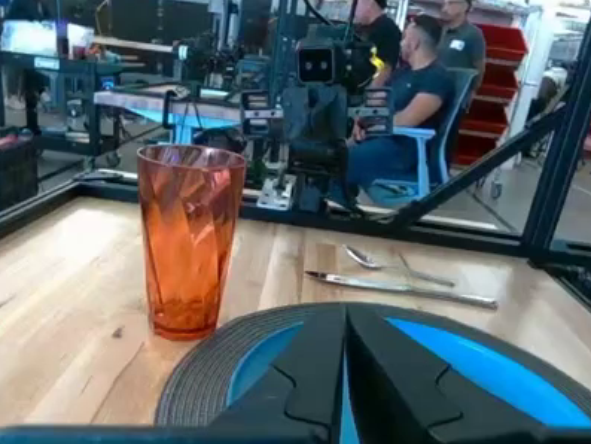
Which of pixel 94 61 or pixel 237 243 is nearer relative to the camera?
pixel 237 243

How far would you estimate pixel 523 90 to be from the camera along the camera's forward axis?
451.0 cm

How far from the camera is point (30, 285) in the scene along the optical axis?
0.48m

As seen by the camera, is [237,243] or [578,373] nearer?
[578,373]

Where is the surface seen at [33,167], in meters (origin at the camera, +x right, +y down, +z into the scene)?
(-1.698, -0.350, 3.122)

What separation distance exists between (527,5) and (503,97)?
2.815 ft

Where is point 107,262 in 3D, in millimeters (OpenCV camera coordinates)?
(-218, 48, 557)

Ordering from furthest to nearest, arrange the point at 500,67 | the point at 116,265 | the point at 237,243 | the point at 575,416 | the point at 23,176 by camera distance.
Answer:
1. the point at 500,67
2. the point at 23,176
3. the point at 237,243
4. the point at 116,265
5. the point at 575,416

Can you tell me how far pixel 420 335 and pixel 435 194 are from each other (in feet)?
1.13

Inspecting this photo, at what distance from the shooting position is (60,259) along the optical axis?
1.799 ft

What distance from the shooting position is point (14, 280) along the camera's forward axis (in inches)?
19.23

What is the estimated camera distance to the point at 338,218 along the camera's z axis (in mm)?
771

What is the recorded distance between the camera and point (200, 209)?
38.8 centimetres

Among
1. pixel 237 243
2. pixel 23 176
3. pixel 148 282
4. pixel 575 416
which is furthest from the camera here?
pixel 23 176

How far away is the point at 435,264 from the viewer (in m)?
0.69

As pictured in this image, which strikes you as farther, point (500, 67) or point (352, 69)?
point (500, 67)

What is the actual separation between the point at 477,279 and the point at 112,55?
350.0 centimetres

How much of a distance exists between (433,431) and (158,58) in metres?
3.87

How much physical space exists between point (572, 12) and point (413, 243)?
461.4 centimetres

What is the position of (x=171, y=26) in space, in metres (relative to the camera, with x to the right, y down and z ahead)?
(-0.919, -1.451, 3.633)

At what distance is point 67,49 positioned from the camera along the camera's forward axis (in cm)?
347.6

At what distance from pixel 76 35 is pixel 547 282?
365.4cm

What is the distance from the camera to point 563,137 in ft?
2.30
